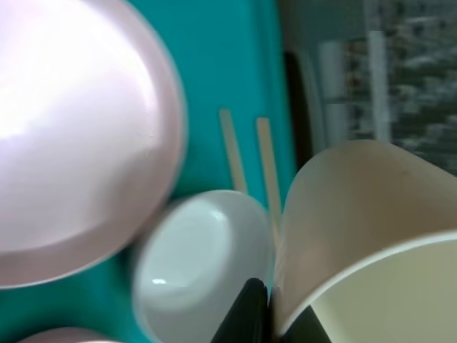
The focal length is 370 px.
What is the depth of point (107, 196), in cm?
25.5
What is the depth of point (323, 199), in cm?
10.2
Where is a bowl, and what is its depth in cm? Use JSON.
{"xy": [206, 249], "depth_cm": 31.8}
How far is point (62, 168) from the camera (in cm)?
23.4
